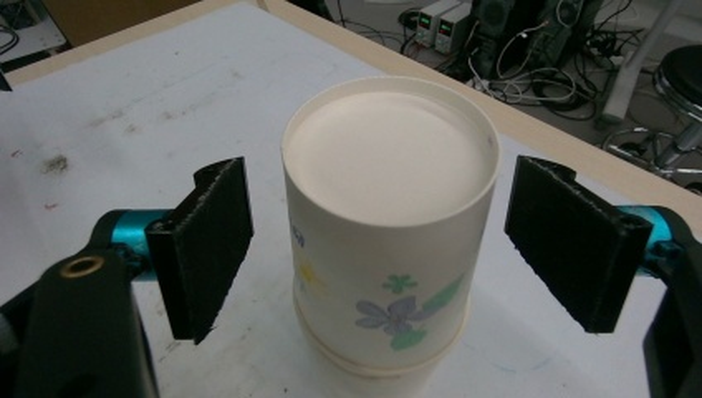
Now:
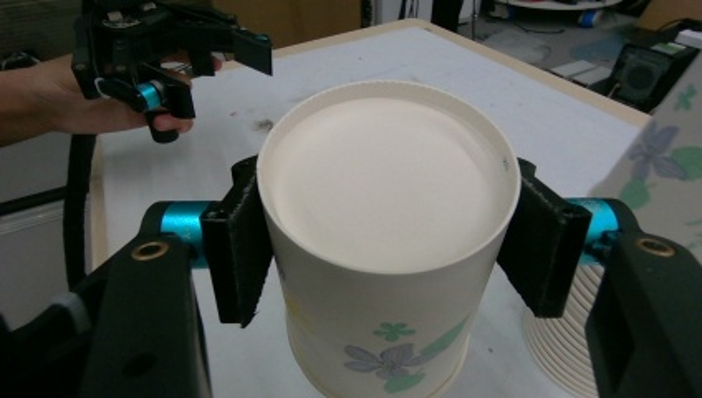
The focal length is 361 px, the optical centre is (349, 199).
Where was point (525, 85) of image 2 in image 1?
[349, 68]
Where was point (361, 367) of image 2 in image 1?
moved
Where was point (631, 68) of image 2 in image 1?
[486, 6]
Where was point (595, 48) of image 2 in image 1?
out of view
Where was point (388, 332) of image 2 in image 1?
moved
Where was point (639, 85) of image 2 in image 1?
[494, 21]
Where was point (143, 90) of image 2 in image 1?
out of view
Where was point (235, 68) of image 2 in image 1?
[19, 84]
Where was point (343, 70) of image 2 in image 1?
[156, 72]
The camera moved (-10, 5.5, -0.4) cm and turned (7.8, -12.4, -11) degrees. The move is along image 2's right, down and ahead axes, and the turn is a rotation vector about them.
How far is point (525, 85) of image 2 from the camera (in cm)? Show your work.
Match in image 1: (349, 68)
Lens distortion: small
With the camera's turn undone = (349, 68) rotated by (-7.8, 12.4, 11) degrees = (447, 128)
Parallax in x = 447 − 525 = -78 px
Pixels from centre = 447 − 349 = 98 px
Depth = (focal length × move right − pixels from centre × move ahead) / parallax = (361 × (-10) − 98 × (-0.4)) / (-78) = (-3610 − (-39.2)) / (-78) = -3570.8 / (-78) = 45.8 cm
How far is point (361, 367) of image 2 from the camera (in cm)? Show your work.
Match in image 1: it moved, so can't triangulate
Depth ≈ 9.5 cm
